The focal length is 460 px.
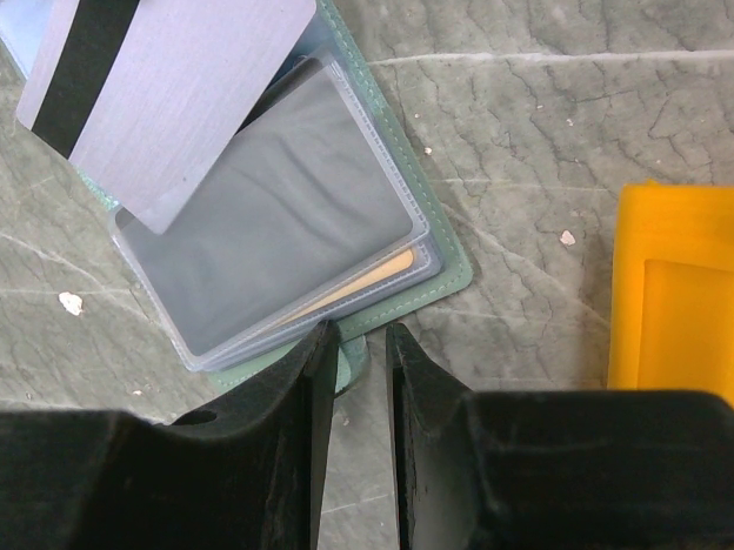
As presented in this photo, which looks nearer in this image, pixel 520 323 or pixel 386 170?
pixel 386 170

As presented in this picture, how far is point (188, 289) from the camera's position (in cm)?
14.5

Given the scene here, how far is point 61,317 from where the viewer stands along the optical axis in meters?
0.18

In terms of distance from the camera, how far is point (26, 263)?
181 millimetres

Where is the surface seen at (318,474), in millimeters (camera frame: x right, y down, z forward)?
(-11, 45, 104)

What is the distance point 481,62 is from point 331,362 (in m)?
0.10

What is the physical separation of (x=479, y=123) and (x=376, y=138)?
0.03 metres

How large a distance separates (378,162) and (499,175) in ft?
0.12

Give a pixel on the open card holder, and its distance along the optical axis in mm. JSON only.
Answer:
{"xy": [449, 268], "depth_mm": 142}

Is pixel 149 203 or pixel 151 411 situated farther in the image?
pixel 151 411

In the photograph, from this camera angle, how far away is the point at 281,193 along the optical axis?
13.0 cm

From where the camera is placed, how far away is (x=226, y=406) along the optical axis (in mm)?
83

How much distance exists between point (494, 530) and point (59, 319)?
0.666 feet

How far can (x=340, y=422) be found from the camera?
16.8 centimetres

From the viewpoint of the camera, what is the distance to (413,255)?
0.13 m

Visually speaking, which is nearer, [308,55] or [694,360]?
[694,360]

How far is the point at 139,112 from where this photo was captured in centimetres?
12.9

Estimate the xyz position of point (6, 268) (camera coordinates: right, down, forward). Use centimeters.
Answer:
(-14.2, -0.3, 18.4)
